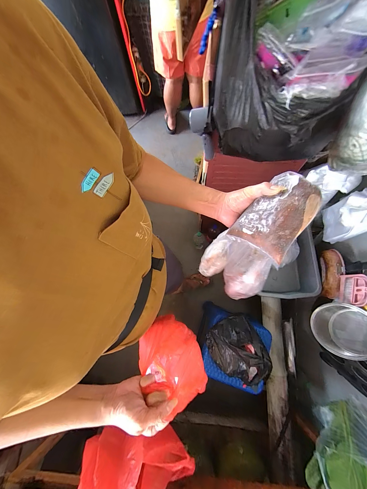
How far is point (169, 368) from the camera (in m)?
0.46
